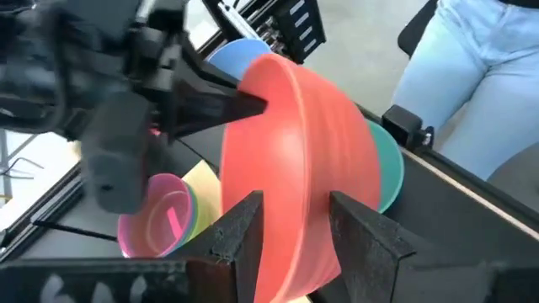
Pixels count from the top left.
Query: remaining gripper advance to the teal bowl located at (390, 156)?
Result: around 0.228 meters
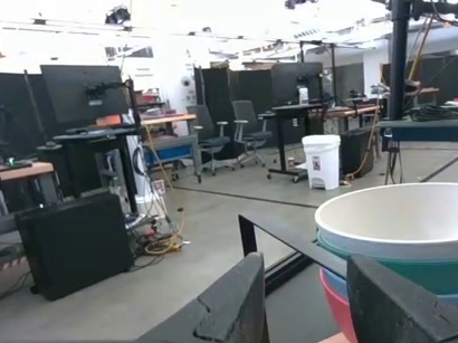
Query: remaining gripper advance to the teal bowl located at (447, 277)?
Result: around 0.103 meters
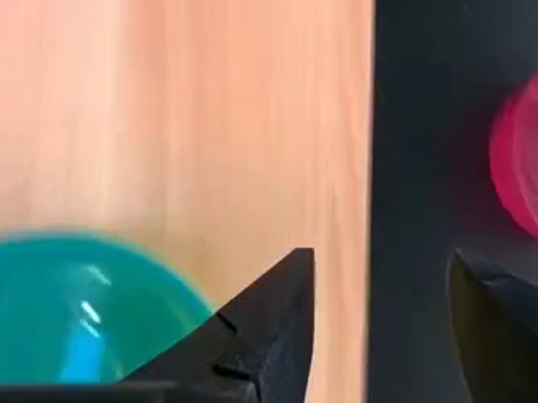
Query: remaining gripper advance to the green bowl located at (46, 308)?
Result: around 0.071 meters
